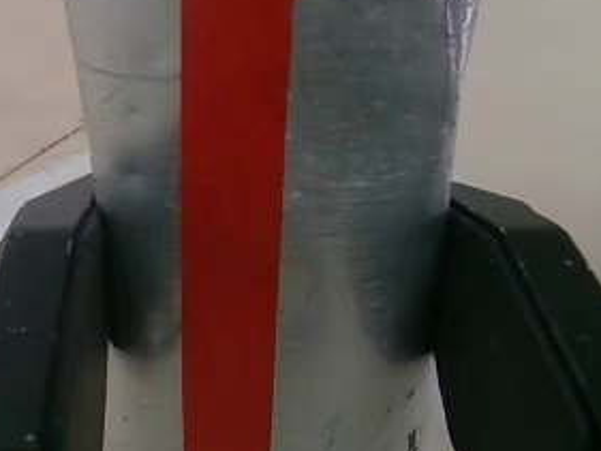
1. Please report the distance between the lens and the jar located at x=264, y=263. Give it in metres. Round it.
approximately 0.08 m
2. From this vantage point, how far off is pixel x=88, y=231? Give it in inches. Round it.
approximately 3 in
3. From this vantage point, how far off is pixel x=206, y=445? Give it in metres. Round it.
approximately 0.09 m
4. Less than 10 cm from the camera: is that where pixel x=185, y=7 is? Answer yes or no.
yes
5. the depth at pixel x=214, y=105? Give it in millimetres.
approximately 71 mm
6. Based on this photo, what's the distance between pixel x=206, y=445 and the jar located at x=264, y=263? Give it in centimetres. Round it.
approximately 2 cm
